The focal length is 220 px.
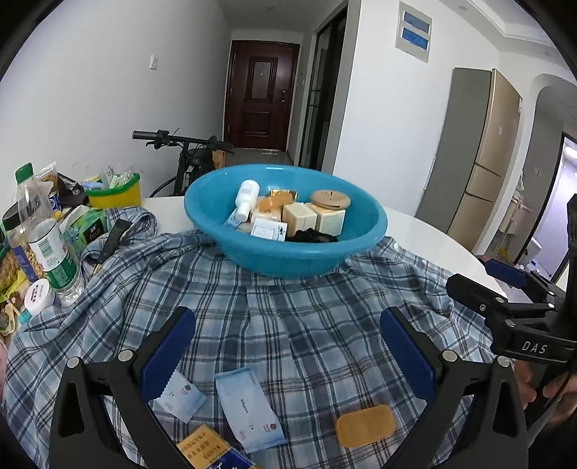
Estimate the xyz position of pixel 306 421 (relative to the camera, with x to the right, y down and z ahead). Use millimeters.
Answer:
(19, 180, 170)

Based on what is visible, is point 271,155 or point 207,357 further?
point 271,155

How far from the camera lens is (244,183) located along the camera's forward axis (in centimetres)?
41.2

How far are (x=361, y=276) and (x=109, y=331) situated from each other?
0.384 m

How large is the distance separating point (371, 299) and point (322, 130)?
7.970ft

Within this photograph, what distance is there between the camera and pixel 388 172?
1.649 meters

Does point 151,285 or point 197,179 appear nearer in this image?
point 151,285

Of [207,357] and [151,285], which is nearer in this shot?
[207,357]

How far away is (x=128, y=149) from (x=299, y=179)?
0.949 m

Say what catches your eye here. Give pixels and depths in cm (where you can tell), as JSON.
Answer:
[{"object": "green box", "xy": [88, 226]}, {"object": "white bottle", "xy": [247, 198], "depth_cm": 39.2}, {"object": "plaid shirt", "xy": [307, 325], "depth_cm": 27.4}, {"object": "yellow box", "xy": [204, 447]}, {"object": "yellow tub", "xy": [115, 193], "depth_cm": 36.3}, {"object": "orange pack", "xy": [271, 206], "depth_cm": 39.0}]

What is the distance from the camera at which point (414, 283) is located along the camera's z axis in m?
0.351

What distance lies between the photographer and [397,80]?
1.169m

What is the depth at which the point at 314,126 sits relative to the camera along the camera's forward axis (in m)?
2.392

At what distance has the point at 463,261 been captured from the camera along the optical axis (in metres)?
0.455

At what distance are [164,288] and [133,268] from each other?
0.189 ft

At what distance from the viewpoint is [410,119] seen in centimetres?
136.0

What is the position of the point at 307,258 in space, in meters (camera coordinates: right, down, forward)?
(0.021, 0.016, 0.239)

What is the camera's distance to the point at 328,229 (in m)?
0.428
